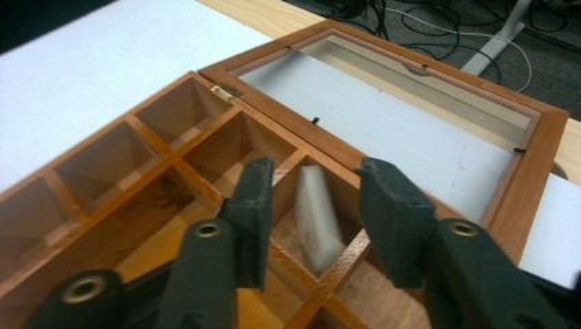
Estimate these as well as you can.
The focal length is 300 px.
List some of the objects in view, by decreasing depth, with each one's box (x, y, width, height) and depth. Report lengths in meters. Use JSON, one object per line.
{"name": "black cable", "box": [400, 5, 60, 55], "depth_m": 1.416}
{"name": "white paper sheet", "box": [0, 0, 269, 193], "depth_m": 0.330}
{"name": "white paper sheet", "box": [519, 174, 62, 114], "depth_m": 0.196}
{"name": "wooden compartment box", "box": [0, 22, 566, 306], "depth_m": 0.185}
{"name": "white eraser", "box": [295, 166, 49, 108], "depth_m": 0.163}

